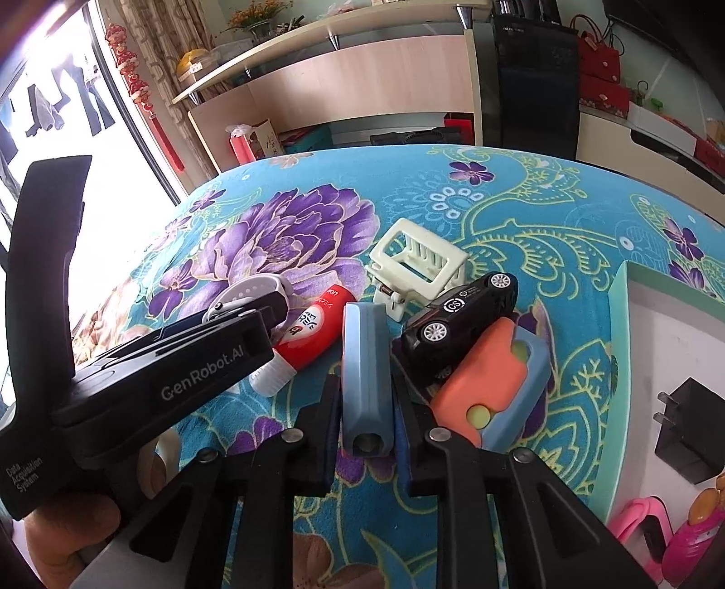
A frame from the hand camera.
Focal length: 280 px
<question>How wide do my fingers need to spread to hold the long blue bar-shaped case seen at (364,376)? No need to be exact.</question>
<answer>approx. 0.02 m</answer>
<question>Which one is more distant from the lens: the long blue bar-shaped case seen at (364,376) or the cream clip seen at (417,263)?</question>
<answer>the cream clip</answer>
<question>Which of the white cap seen at (273,376) and the black toy car seen at (461,312) is at the front, depth-wise?</question>
<answer>the black toy car</answer>
<question>How far apart are the white cap seen at (273,376) and the long blue bar-shaped case seen at (364,376) in real space, point to point? No need to be exact.</question>
<answer>approx. 0.06 m</answer>
